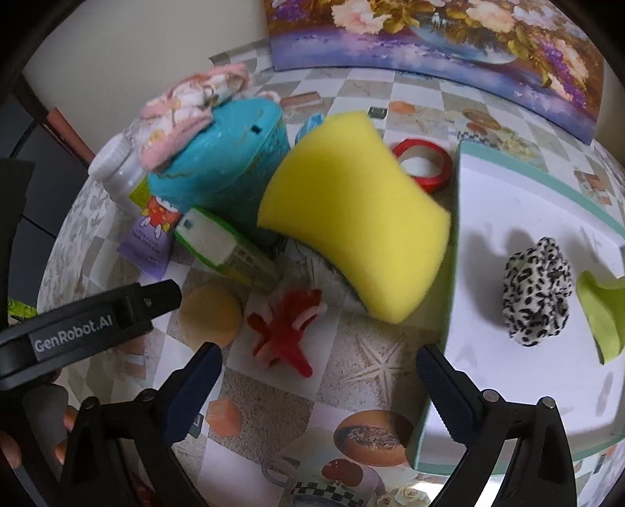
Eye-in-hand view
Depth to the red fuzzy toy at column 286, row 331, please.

around 0.132 m

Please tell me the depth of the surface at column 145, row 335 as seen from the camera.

around 0.173 m

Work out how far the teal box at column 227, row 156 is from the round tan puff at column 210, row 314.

around 0.104 m

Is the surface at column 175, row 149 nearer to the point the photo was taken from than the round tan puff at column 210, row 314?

yes

